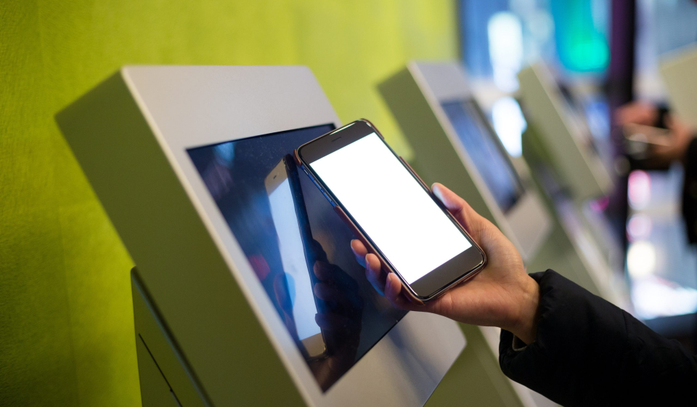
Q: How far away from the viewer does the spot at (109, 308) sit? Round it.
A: 61 centimeters
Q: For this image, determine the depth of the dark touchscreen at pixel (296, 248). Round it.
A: 47 centimeters
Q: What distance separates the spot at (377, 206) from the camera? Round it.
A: 51 centimeters
